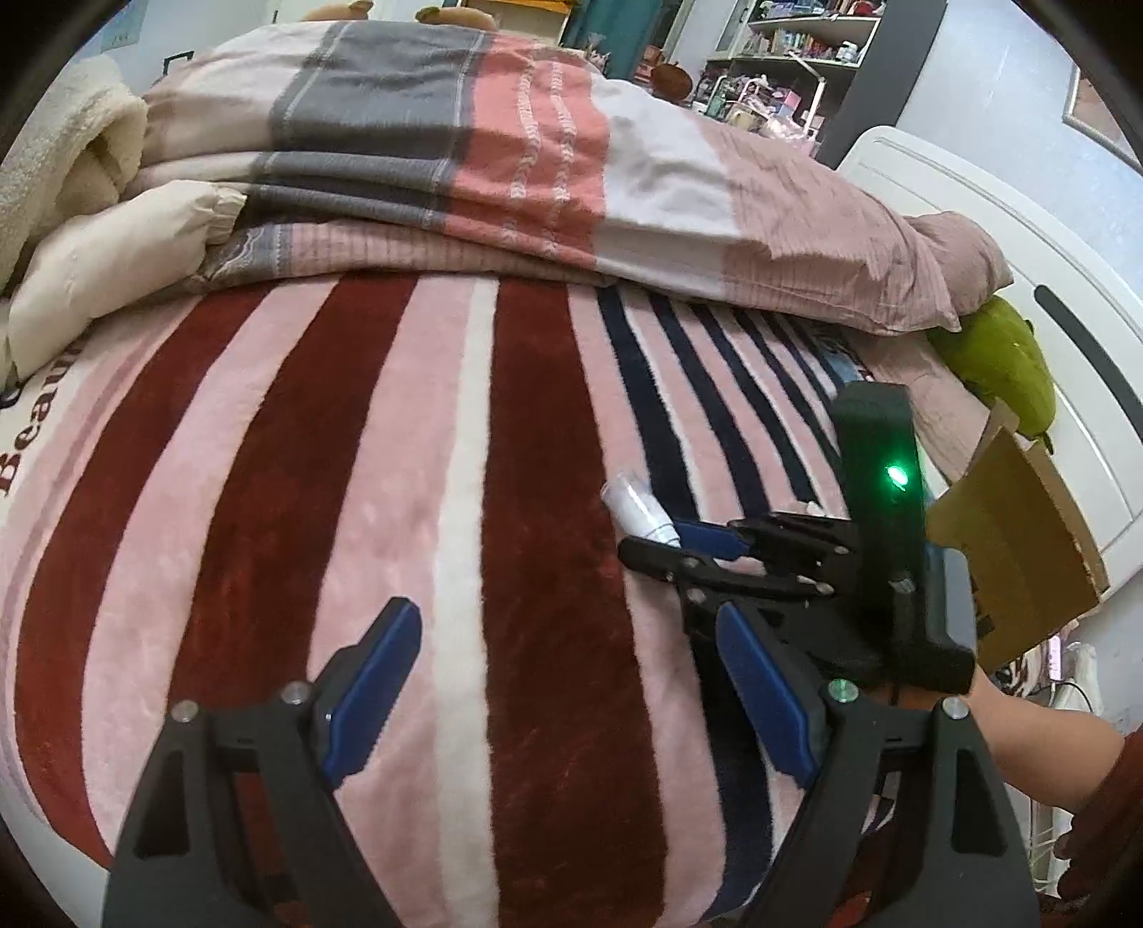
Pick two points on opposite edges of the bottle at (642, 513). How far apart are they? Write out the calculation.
Actual size ≈ 2.7 cm
Endpoints: (619, 530), (658, 503)
Size in the image = √((658 - 619)² + (530 - 503)²) = 47 px
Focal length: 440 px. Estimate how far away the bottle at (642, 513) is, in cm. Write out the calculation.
Distance from the camera = focal length · actual size / size in the image = 440 · 2.7 / 47 = 25.3 cm
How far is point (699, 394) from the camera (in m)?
0.373
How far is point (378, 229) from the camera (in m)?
0.326
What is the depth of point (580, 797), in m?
0.151
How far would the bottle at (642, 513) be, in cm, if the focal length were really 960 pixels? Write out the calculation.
Distance from the camera = focal length · actual size / size in the image = 960 · 2.7 / 47 = 55.1 cm
